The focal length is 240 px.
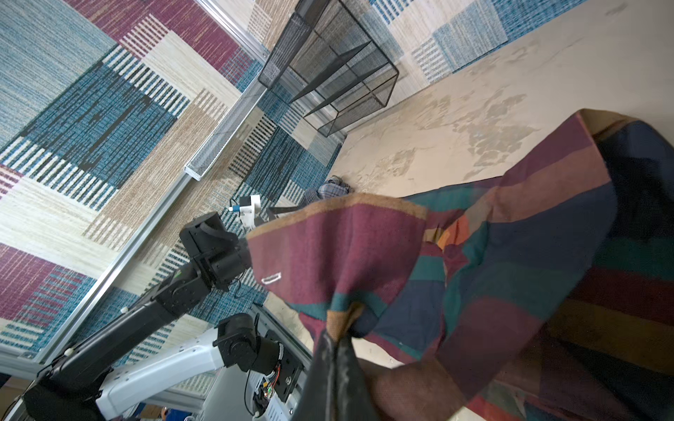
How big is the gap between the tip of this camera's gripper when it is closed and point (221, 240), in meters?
0.39

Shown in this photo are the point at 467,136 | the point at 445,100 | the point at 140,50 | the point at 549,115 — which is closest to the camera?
the point at 549,115

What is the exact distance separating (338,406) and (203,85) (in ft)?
3.11

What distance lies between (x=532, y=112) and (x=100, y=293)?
101.0 cm

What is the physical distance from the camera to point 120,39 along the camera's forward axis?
674 mm

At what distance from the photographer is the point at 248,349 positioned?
18.56 inches

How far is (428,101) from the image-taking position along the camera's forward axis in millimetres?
638

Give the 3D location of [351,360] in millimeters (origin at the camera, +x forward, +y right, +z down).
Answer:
(74, 6, 44)

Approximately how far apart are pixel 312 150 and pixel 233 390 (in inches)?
31.26

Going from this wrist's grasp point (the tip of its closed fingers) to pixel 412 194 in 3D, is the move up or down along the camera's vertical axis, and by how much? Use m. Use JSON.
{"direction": "up", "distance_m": 0.077}

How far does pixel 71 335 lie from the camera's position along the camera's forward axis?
577 millimetres

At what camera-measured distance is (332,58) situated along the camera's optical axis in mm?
764

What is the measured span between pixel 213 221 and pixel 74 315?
507 millimetres

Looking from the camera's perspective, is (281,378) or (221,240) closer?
(221,240)

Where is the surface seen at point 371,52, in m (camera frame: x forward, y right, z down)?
(0.678, 0.109, -0.417)

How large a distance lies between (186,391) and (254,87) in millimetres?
924

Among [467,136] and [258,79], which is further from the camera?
[258,79]

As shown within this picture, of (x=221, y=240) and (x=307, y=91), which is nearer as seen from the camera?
(x=221, y=240)

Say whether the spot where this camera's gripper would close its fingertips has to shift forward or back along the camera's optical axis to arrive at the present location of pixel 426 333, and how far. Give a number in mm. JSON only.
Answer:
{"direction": "forward", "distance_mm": 203}

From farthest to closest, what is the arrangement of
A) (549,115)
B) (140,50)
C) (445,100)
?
(140,50)
(445,100)
(549,115)

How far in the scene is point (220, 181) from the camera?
801 mm

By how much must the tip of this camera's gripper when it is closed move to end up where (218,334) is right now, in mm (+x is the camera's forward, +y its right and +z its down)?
(380, -227, 187)

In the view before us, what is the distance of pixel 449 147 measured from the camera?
1.585 ft

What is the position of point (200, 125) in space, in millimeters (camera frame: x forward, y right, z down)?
(775, -433, -252)

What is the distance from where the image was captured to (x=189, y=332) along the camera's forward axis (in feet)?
2.39

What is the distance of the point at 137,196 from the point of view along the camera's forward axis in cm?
67.7

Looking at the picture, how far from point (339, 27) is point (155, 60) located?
562 mm
